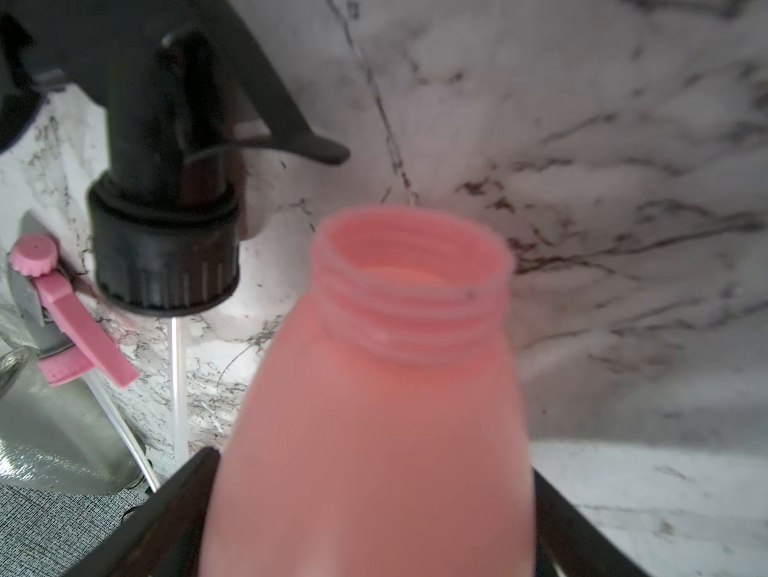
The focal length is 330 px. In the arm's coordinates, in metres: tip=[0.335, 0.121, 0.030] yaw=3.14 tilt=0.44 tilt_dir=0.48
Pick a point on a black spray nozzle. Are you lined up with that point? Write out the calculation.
Black spray nozzle: pixel (157, 203)
Where the gripper would land: (388, 402)
Offset right in the picture ~ -0.045 m
Offset up in the picture ~ 0.070 m
Picture right, in the arm's axes = (cos(yaw), sin(yaw)) = (cos(3.14), sin(3.14)) = (-1.000, 0.002)
Picture up, in the arm's axes = (-sin(yaw), cos(yaw)) = (-0.002, -1.000)
Move = offset right * picture right + offset up * picture up = -0.045 * (-1.000, 0.002) + 0.070 * (-0.002, -1.000) = (0.045, -0.070) m
Goal = tip + move = (0.335, 0.121) + (0.045, -0.070) = (0.380, 0.051) m
Length of the move = sqrt(0.045**2 + (-0.070)**2) = 0.083 m
Lined up (within 0.02 m)? 0.083 >= 0.02, so no
